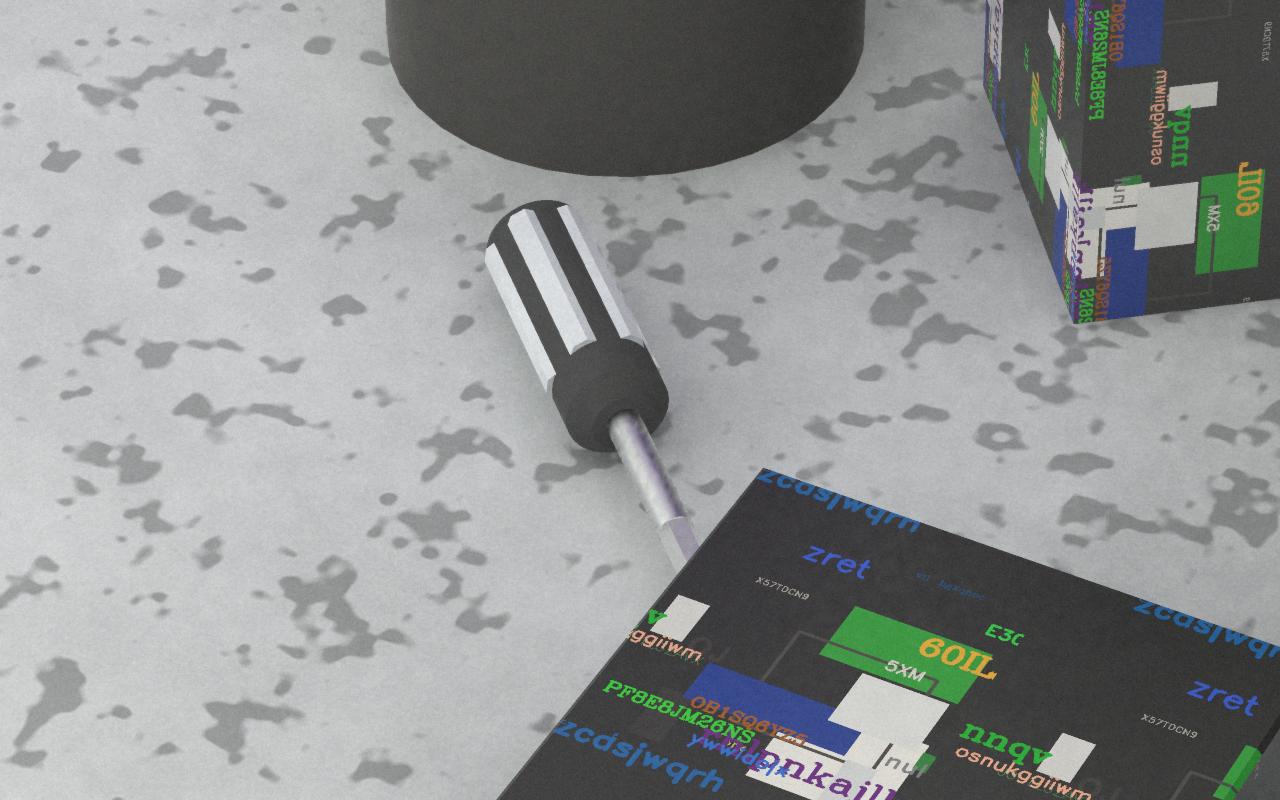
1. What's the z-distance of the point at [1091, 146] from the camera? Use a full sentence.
The point at [1091, 146] has a depth from the camera of 75.7 cm.
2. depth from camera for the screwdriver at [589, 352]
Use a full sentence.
In camera coordinates, the screwdriver at [589, 352] has a depth of 75.2 cm.
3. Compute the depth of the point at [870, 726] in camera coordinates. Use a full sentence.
The camera sees the point at [870, 726] at a depth of 67.4 cm.
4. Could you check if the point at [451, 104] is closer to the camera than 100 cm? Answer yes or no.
Yes
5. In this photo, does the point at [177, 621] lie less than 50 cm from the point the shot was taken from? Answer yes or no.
No
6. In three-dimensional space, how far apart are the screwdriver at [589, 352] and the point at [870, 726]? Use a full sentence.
The distance from the screwdriver at [589, 352] to the point at [870, 726] is 9.9 cm.
